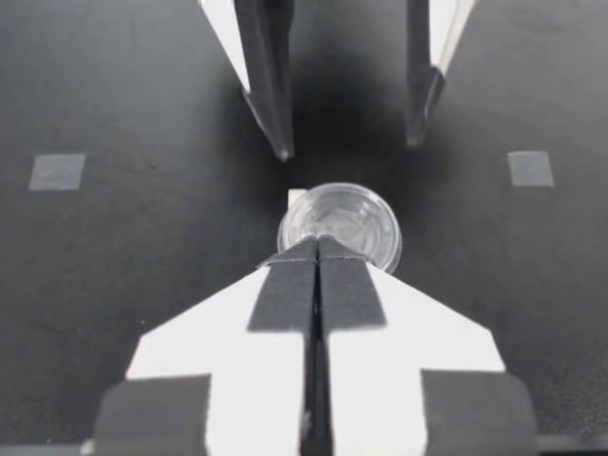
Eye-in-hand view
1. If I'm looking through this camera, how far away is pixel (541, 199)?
Roughly 26.9 centimetres.
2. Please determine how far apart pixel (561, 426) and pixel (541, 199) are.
Roughly 9.7 centimetres.
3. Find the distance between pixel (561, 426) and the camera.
Roughly 22.6 centimetres.
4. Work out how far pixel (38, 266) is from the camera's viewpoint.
Roughly 25.6 centimetres.
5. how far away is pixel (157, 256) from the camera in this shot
Roughly 25.8 centimetres.
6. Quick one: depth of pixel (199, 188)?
Roughly 27.3 centimetres.
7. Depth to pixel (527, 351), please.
Roughly 23.9 centimetres.
